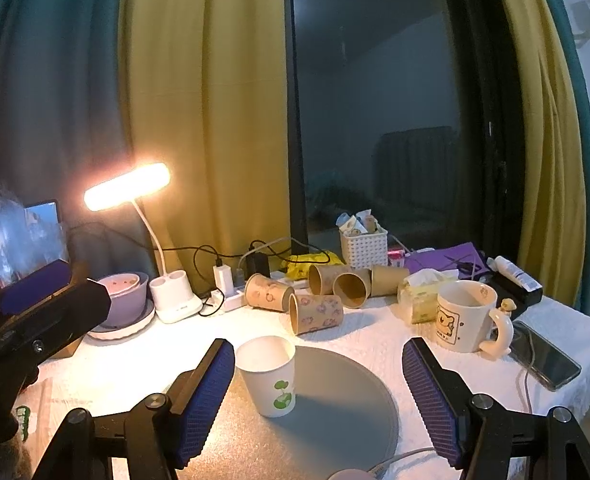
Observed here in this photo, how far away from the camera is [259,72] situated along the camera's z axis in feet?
1.80

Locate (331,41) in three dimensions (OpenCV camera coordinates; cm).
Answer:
(9.9, -61.4, 75.6)

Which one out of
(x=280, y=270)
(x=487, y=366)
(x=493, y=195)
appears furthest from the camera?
(x=493, y=195)

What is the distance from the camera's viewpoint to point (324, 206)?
850mm

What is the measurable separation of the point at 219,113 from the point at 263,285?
0.37 m

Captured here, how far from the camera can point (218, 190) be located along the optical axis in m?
0.63

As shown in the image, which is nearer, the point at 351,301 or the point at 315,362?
the point at 315,362

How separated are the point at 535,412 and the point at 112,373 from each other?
0.63 metres

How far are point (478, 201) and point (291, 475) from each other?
3.944 feet

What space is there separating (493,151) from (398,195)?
462 mm

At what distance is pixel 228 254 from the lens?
0.67m

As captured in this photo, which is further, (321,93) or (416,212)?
(416,212)

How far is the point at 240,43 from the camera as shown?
0.53m

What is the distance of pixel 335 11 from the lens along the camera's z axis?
736mm

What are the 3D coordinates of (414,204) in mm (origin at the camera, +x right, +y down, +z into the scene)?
(434, -136, 1019)

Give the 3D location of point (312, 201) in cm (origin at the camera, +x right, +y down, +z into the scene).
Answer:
(4.8, -11.0, 83.5)

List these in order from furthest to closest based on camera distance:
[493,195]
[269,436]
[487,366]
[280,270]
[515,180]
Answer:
[493,195] > [515,180] > [280,270] > [487,366] > [269,436]

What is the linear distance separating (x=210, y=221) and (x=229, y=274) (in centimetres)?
13.3

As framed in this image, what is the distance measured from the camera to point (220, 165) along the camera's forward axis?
1.993 ft

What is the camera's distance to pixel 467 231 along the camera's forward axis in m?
1.13

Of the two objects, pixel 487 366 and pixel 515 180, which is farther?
pixel 515 180

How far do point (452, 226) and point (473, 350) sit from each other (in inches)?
35.56

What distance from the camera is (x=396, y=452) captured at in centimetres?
23.5
